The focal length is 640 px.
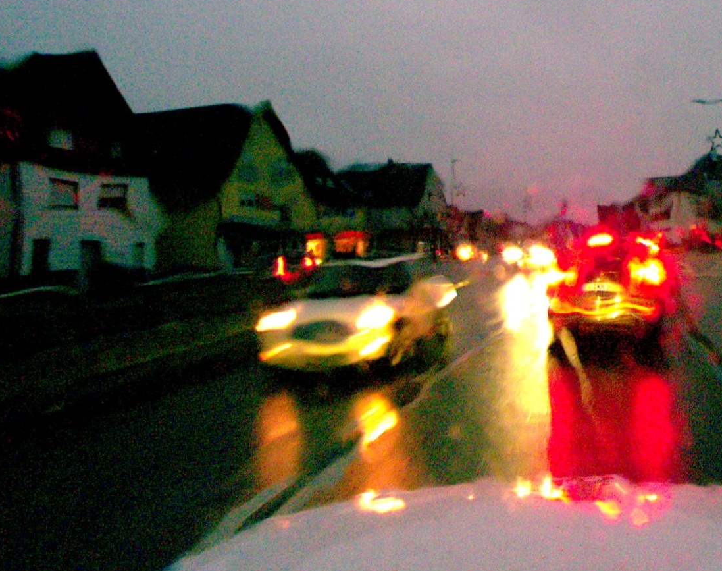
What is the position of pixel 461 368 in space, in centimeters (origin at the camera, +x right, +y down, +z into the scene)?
(129, 103, 799)

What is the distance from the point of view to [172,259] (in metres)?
47.6

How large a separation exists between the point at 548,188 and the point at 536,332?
2.69 meters

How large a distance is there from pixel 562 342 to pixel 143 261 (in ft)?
121

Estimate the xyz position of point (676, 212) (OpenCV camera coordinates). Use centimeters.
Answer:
(3787, -844, 7024)

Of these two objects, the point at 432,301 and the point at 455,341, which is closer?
the point at 432,301

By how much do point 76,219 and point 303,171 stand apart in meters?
19.8

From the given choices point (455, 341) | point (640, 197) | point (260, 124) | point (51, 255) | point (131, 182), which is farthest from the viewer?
point (260, 124)

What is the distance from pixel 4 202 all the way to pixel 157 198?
1281 centimetres

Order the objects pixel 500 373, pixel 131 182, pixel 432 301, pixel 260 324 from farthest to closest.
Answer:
pixel 131 182 > pixel 260 324 > pixel 432 301 > pixel 500 373

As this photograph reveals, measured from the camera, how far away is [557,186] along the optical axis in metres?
8.58

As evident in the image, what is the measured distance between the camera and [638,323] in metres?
8.26

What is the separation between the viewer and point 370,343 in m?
8.56

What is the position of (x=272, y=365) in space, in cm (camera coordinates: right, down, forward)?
(-104, 105, 943)

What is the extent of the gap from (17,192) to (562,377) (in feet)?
110

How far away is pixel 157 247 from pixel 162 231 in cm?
109

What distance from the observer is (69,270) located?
125ft

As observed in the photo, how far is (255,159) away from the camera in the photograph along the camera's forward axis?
50.0 m

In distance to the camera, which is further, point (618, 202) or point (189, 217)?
point (189, 217)

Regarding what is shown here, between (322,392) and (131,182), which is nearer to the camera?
(322,392)

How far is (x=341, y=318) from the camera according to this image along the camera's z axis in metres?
8.69

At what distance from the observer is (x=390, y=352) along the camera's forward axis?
8644 mm

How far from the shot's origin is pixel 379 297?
908 cm
